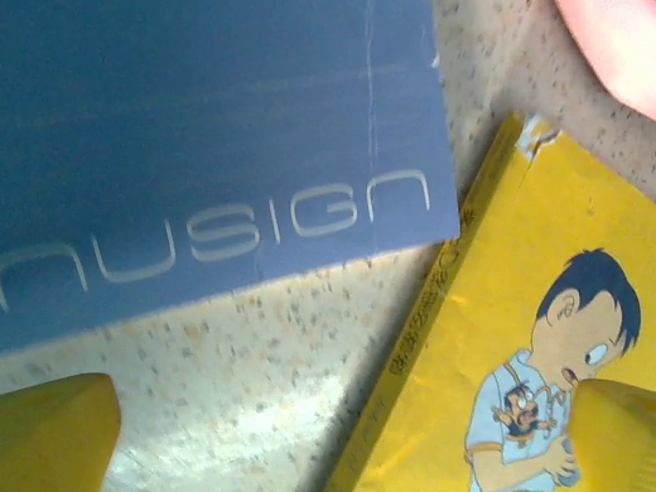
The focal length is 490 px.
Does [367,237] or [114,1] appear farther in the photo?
[367,237]

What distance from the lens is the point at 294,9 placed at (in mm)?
137

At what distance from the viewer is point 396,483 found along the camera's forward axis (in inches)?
6.35

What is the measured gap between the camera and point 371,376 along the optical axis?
0.17 m

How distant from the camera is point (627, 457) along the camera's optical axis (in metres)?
0.08

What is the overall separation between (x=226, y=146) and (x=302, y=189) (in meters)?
0.03

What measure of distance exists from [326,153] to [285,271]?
38 millimetres

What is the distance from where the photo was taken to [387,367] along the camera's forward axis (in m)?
0.16

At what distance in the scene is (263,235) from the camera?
0.472 feet

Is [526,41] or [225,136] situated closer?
[225,136]

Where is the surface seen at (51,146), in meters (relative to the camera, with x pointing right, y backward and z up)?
(-0.069, -0.122, 0.025)

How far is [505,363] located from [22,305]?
148 mm

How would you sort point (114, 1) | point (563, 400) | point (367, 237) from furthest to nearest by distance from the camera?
point (563, 400) → point (367, 237) → point (114, 1)

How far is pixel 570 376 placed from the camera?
18.1cm

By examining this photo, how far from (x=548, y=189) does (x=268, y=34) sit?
104 millimetres

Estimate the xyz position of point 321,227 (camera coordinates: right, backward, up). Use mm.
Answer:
(-2, -149, 6)

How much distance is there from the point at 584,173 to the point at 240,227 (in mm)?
120

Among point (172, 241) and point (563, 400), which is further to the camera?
point (563, 400)

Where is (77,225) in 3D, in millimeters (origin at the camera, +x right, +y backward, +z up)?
(-64, -126, 5)

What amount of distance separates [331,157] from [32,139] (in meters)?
0.08

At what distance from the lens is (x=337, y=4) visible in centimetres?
14.1

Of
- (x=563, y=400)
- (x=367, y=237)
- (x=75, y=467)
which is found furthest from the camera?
(x=563, y=400)

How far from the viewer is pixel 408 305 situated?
0.550 ft
